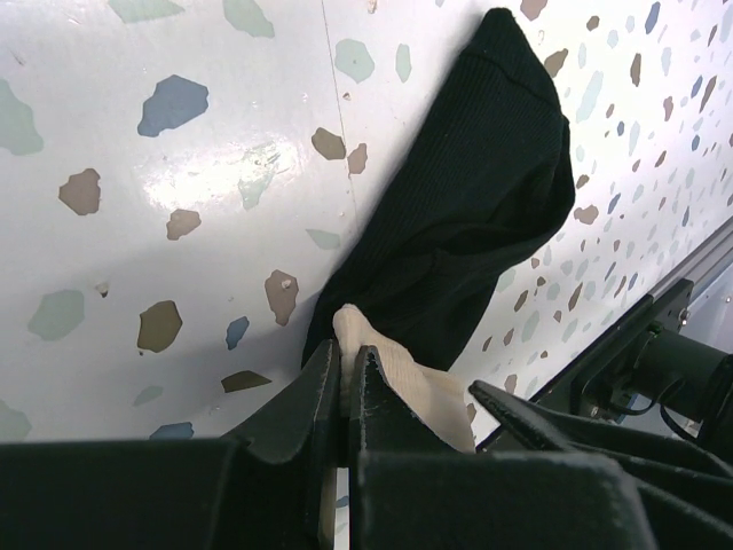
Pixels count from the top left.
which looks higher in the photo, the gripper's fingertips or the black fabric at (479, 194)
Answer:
The black fabric at (479, 194) is higher in the photo.
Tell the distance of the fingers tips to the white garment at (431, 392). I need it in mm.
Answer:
Around 41 mm, I'd say.
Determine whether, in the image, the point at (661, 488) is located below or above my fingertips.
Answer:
The point at (661, 488) appears below the fingertips in the image.
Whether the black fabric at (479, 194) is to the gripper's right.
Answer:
yes
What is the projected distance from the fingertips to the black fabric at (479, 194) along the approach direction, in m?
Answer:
It's 0.069 m.
